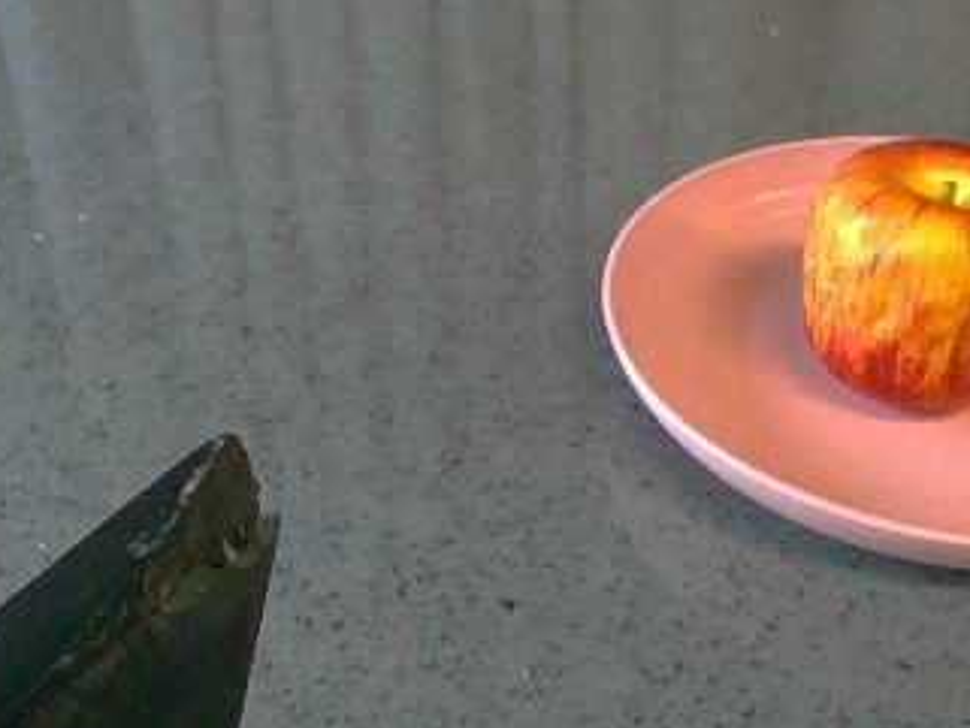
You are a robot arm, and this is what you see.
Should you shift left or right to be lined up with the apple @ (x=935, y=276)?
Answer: Right, I think.
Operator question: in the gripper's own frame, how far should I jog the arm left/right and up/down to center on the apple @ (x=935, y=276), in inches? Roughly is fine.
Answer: You'd move 3 inches to the right and 4 inches down.
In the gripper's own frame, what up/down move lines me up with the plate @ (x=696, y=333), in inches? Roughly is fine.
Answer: The TCP, moving up or down in the end effector's frame to center on the plate @ (x=696, y=333), needs to go 6 inches down.
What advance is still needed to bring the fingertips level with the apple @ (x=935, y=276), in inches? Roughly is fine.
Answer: 7 inches in the pointing direction.
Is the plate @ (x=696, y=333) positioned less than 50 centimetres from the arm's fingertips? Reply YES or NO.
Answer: YES.
